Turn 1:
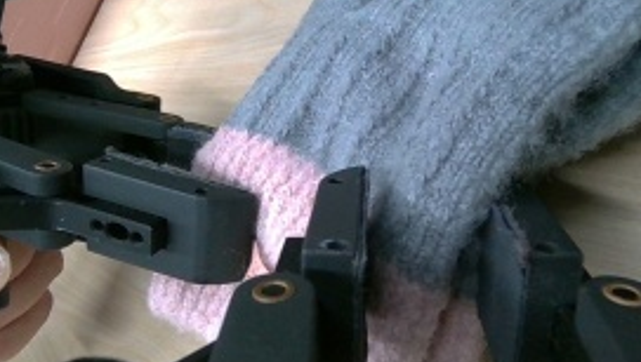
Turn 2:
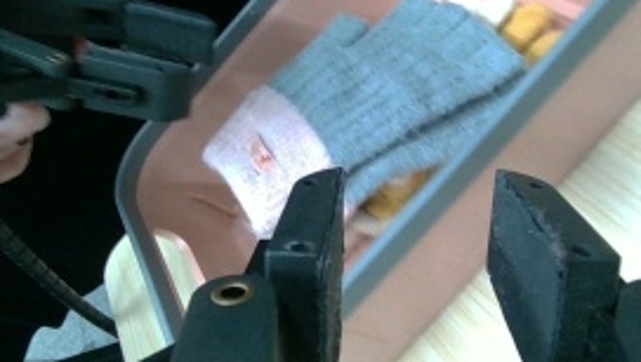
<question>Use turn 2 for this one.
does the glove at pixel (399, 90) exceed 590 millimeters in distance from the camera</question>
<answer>no</answer>
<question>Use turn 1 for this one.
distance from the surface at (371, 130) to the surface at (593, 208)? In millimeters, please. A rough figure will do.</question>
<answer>Looks like 45 millimeters.</answer>
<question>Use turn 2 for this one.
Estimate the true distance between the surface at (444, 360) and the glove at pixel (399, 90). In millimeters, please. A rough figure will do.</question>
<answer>About 131 millimeters apart.</answer>
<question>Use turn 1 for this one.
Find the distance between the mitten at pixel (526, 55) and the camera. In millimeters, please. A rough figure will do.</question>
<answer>86 millimeters, roughly.</answer>
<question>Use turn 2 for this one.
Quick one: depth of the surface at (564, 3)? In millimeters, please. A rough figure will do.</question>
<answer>The surface at (564, 3) sits about 273 millimeters away.</answer>
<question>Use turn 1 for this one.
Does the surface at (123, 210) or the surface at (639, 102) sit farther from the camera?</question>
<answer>It would be the surface at (123, 210).</answer>
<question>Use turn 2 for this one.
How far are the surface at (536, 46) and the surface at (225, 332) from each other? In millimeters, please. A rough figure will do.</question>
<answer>It comes to 238 millimeters.</answer>
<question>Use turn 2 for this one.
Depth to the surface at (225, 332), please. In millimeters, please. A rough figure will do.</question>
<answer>Roughly 63 millimeters.</answer>
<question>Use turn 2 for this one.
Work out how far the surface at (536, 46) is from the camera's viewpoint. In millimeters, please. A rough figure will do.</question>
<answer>The camera is 249 millimeters from the surface at (536, 46).</answer>
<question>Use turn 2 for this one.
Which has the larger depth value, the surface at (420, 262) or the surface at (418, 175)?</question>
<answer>Looks like the surface at (418, 175).</answer>
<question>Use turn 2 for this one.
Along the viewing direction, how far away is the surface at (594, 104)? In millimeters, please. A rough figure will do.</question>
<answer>I'd say 210 millimeters.</answer>
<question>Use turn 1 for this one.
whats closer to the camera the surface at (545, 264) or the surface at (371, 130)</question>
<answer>The surface at (545, 264) is nearer the lens.</answer>
